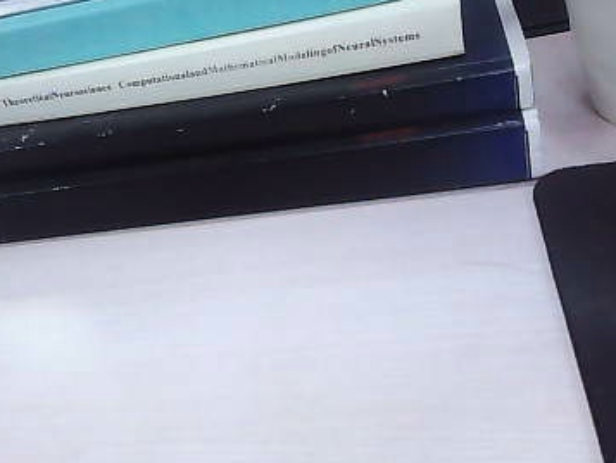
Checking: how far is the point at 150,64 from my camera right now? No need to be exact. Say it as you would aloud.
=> Thirty-seven centimetres
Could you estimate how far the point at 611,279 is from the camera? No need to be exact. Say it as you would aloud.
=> Twenty-nine centimetres
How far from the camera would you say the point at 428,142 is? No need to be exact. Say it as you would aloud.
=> Thirty-four centimetres
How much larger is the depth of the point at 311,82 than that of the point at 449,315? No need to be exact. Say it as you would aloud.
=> Seven centimetres
